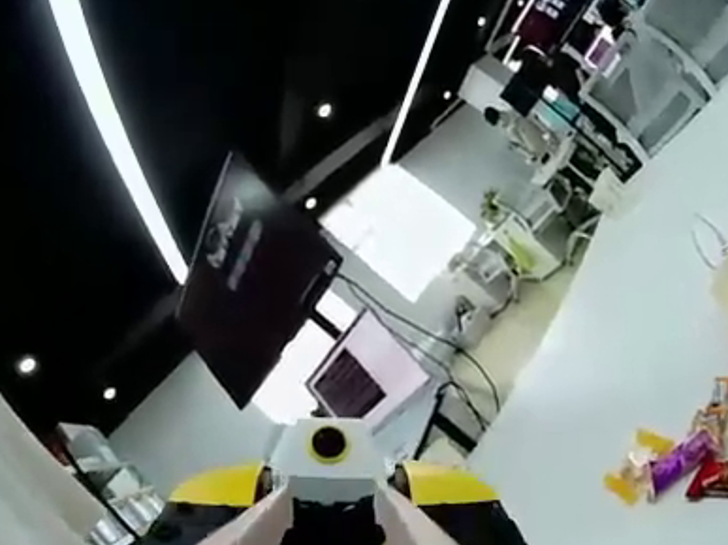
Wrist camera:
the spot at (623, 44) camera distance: 1.28 m
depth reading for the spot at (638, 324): 0.48 m
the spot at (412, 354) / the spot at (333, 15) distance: 3.21 m
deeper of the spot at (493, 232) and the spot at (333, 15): The spot at (493, 232)
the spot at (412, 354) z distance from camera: 0.88 m
